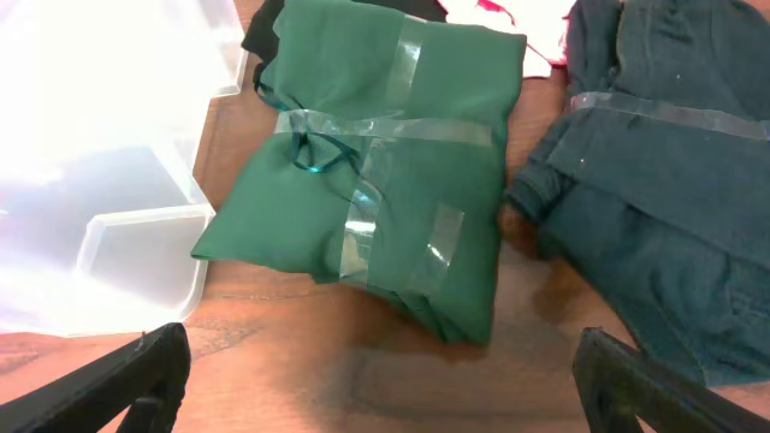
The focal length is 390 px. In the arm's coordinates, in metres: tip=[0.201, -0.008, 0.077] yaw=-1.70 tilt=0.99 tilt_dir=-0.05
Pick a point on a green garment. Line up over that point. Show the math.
Green garment: pixel (277, 229)
Where the gripper would land: (407, 402)
Gap right in the image ≈ -0.051 m
Gap up in the image ≈ 0.063 m
Image right, in the arm's axes = (cos(yaw), sin(yaw)) = (cos(-1.70), sin(-1.70)) = (-0.129, -0.992)
Image up, in the arm's axes = (-sin(yaw), cos(yaw)) = (0.992, -0.129)
Move = gap right * image right + gap up * image up = -0.051 * (-0.129, -0.992) + 0.063 * (0.992, -0.129) = (0.069, 0.042) m
Target = tip + move = (0.201, -0.008) + (0.069, 0.042) = (0.270, 0.034) m
Distance to move = sqrt(0.069^2 + 0.042^2) = 0.081 m
Lined up already (within 0.02 m)? 0.081 >= 0.02, so no
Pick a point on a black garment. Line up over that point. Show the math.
Black garment: pixel (640, 188)
Where the gripper would land: (407, 402)
Gap right in the image ≈ 0.109 m
Gap up in the image ≈ 0.082 m
Image right, in the arm's axes = (cos(yaw), sin(yaw)) = (cos(-1.70), sin(-1.70)) = (-0.129, -0.992)
Image up, in the arm's axes = (-sin(yaw), cos(yaw)) = (0.992, -0.129)
Move = gap right * image right + gap up * image up = 0.109 * (-0.129, -0.992) + 0.082 * (0.992, -0.129) = (0.067, -0.119) m
Target = tip + move = (0.201, -0.008) + (0.067, -0.119) = (0.268, -0.127) m
Distance to move = sqrt(0.067^2 + (-0.119)^2) = 0.137 m
Lined up already (within 0.02 m)? 0.137 >= 0.02, so no
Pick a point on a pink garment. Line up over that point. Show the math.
Pink garment: pixel (517, 17)
Where the gripper would land: (407, 402)
Gap right in the image ≈ 0.088 m
Gap up in the image ≈ 0.245 m
Image right, in the arm's axes = (cos(yaw), sin(yaw)) = (cos(-1.70), sin(-1.70)) = (-0.129, -0.992)
Image up, in the arm's axes = (-sin(yaw), cos(yaw)) = (0.992, -0.129)
Move = gap right * image right + gap up * image up = 0.088 * (-0.129, -0.992) + 0.245 * (0.992, -0.129) = (0.232, -0.119) m
Target = tip + move = (0.201, -0.008) + (0.232, -0.119) = (0.433, -0.127) m
Distance to move = sqrt(0.232^2 + (-0.119)^2) = 0.261 m
Lined up already (within 0.02 m)? 0.261 >= 0.02, so no
